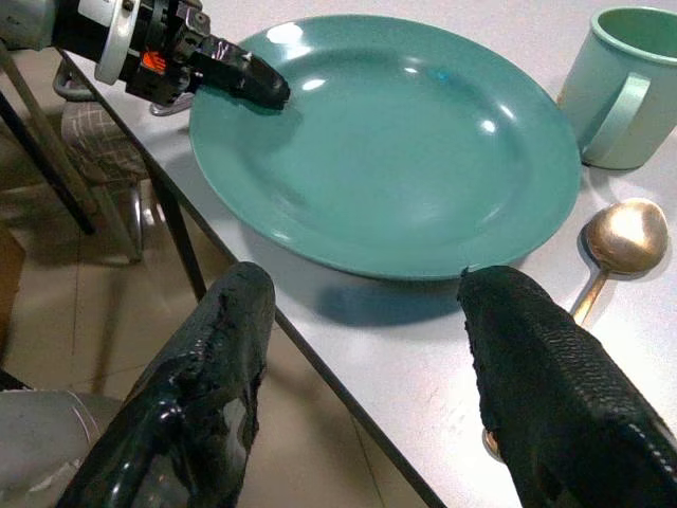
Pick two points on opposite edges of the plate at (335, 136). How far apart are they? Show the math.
True size ≈ 22.5 cm
Opposite edges: (193, 103), (578, 192)
Apparent size = sqrt((578 - 193)^2 + (192 - 103)^2) = 395 px
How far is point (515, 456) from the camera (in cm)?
7.2
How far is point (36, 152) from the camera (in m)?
1.029
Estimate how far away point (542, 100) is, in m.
0.280
